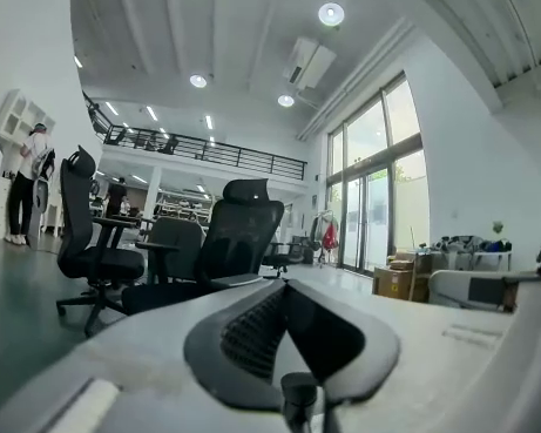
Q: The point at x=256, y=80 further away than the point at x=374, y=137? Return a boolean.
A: True
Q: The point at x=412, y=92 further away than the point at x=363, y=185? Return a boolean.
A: False
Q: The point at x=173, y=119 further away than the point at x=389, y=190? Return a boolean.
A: True
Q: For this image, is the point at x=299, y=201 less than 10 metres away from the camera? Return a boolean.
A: True
